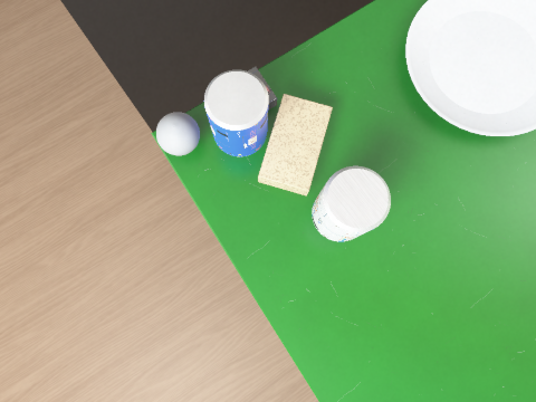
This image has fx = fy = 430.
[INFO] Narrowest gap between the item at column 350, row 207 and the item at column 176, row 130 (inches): 7
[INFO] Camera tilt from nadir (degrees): 11
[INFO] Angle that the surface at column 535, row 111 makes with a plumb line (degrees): 67
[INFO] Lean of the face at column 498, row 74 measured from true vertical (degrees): 90
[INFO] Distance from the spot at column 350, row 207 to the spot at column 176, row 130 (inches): 9
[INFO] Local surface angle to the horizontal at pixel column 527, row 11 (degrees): 23
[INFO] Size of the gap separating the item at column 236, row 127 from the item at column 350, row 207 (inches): 4
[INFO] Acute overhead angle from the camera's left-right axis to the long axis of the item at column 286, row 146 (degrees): 74
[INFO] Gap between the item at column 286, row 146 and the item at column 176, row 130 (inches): 4
